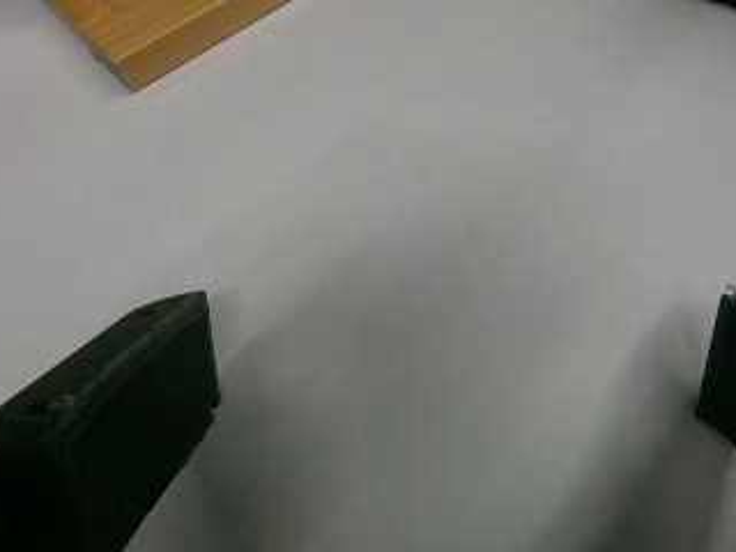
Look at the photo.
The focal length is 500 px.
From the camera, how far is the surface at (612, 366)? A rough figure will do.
0.10 m
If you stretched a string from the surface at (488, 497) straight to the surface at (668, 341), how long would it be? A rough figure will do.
0.05 m
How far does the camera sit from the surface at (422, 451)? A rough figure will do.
0.10 m
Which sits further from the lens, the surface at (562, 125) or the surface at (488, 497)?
the surface at (562, 125)
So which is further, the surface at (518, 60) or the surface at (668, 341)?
the surface at (518, 60)
